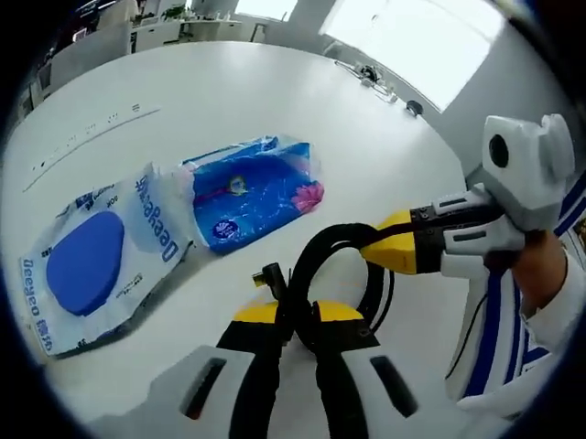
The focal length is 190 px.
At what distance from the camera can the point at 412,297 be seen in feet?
0.62

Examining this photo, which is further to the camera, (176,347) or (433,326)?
(433,326)

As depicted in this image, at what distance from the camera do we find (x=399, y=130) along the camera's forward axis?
0.52 metres

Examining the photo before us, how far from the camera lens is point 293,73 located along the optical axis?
17.68 inches

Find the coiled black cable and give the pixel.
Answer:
(341, 240)

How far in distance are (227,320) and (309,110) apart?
358 mm

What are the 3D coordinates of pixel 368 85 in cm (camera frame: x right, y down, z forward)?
(37.1, -70.0, 79.6)

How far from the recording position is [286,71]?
0.44 m

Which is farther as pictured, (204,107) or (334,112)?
(334,112)

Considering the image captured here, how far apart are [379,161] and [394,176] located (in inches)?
1.55

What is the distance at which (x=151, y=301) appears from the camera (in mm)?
100

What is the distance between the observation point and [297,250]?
0.17 m

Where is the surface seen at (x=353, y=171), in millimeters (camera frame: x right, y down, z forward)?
(81, -68, 269)

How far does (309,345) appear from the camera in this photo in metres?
0.12

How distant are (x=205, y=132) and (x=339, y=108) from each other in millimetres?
325

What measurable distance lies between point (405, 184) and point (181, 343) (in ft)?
1.29

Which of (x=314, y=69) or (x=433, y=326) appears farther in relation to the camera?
(x=314, y=69)

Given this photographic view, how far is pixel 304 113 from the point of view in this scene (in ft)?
1.02
